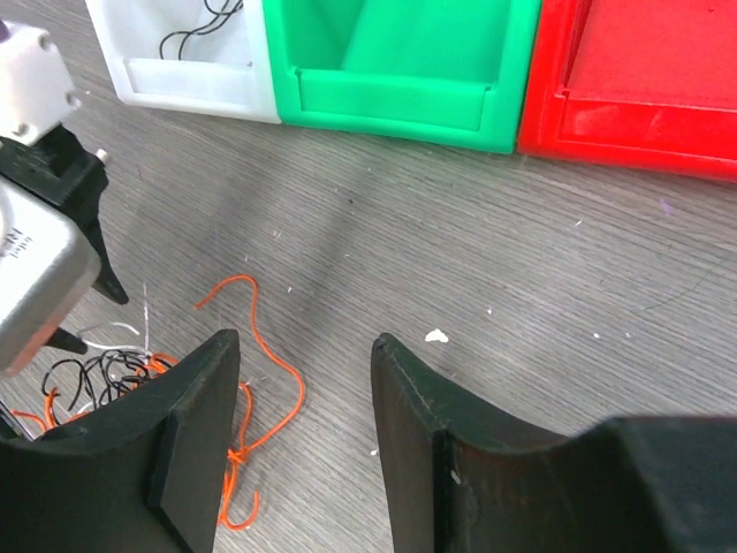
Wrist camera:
Input: Fingertips to the white bin at pixel x=175, y=69: how far? Reply in plain English.
Output: I estimate 8.1 inches.
